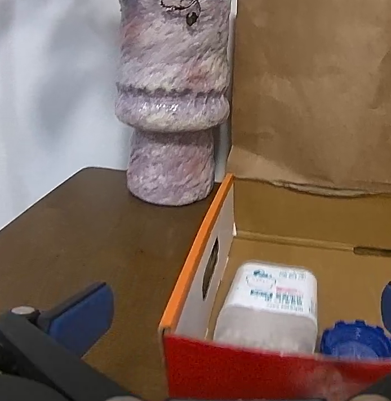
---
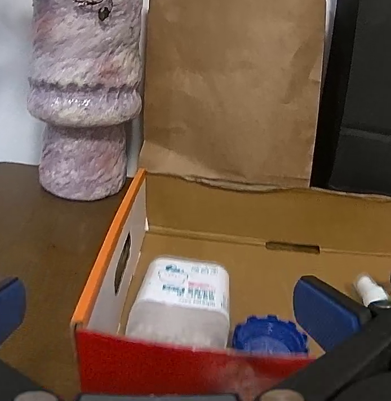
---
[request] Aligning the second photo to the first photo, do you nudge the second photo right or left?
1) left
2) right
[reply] 2
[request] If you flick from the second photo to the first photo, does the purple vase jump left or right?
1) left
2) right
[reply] 2
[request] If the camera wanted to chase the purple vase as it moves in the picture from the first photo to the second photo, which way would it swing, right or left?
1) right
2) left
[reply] 2
